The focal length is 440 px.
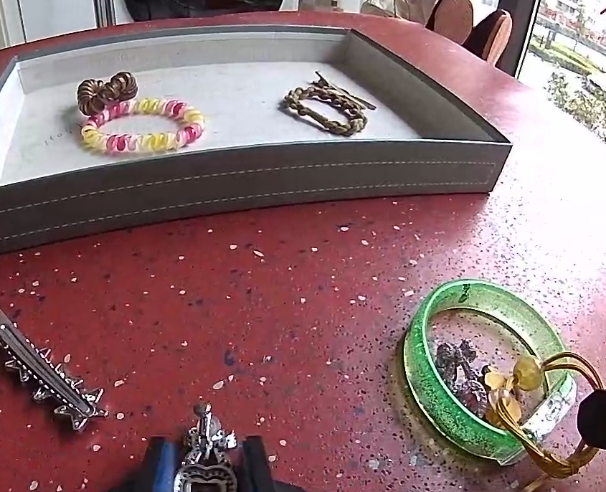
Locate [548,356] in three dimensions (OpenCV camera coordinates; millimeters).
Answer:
(106, 40, 164)

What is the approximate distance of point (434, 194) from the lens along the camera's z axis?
24.6 centimetres

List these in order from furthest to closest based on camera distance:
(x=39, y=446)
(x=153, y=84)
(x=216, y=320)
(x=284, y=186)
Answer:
(x=153, y=84) > (x=284, y=186) > (x=216, y=320) > (x=39, y=446)

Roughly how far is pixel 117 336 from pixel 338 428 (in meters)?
0.083

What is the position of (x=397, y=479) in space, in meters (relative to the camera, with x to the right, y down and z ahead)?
(0.033, 0.070, 0.123)

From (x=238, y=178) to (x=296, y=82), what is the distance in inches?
6.97

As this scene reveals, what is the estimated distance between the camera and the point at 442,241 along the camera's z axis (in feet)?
0.707

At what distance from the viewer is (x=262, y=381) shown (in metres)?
0.141

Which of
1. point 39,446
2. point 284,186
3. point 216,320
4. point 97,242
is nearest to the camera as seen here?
point 39,446

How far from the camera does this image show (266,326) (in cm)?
15.8

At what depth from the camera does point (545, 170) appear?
0.316 m

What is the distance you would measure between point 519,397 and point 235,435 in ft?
0.345

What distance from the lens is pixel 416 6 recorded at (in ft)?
3.437

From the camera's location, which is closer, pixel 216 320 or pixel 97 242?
pixel 216 320

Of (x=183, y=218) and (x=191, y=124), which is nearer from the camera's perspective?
(x=183, y=218)

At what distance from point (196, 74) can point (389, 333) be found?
257mm

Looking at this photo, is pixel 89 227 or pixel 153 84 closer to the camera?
pixel 89 227

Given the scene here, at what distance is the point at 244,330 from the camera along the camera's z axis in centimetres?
15.5

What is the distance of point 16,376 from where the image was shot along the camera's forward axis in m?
0.124

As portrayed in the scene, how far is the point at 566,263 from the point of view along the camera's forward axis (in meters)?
0.228

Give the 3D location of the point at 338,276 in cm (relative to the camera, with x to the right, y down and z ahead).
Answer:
(1.5, 1.2, 18.4)

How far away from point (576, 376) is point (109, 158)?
9.98 inches

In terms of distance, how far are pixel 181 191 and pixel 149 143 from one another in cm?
5.5
